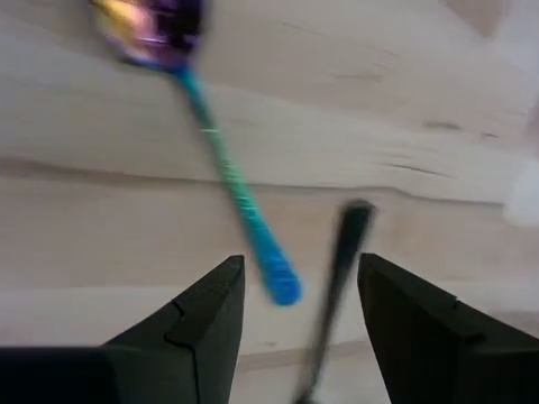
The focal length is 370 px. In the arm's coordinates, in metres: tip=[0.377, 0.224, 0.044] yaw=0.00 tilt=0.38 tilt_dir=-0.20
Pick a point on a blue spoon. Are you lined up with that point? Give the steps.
Blue spoon: at (235, 192)
Going straight down, the gripper lands at: (245, 199)
Error right in the image ≈ -0.004 m
Error up in the image ≈ 0.004 m
Image right, in the arm's axes = (cos(yaw), sin(yaw)) = (cos(0.00), sin(0.00)) = (1.000, 0.000)
Image up, in the arm's axes = (-sin(yaw), cos(yaw)) = (0.000, 1.000)
Move = error right · image right + error up · image up = -0.004 · (1.000, 0.000) + 0.004 · (0.000, 1.000) = (-0.004, 0.004) m
Target = tip + move = (0.377, 0.224) + (-0.004, 0.004) = (0.373, 0.228) m
Length of the move = √((-0.004)² + 0.004²) = 0.006 m
Lined up (within 0.02 m)? 0.006 < 0.02, so yes
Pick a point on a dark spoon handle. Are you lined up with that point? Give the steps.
Dark spoon handle: at (344, 267)
Going straight down, the gripper lands at: (245, 199)
Error right in the image ≈ 0.054 m
Error up in the image ≈ -0.049 m
Image right, in the arm's axes = (cos(yaw), sin(yaw)) = (cos(0.00), sin(0.00)) = (1.000, 0.000)
Image up, in the arm's axes = (-sin(yaw), cos(yaw)) = (0.000, 1.000)
Move = error right · image right + error up · image up = 0.054 · (1.000, 0.000) + (-0.049) · (0.000, 1.000) = (0.054, -0.049) m
Target = tip + move = (0.377, 0.224) + (0.054, -0.049) = (0.431, 0.175) m
Length of the move = √(0.054² + (-0.049)²) = 0.073 m
Lined up (within 0.02 m)? 0.073 ≥ 0.02, so no
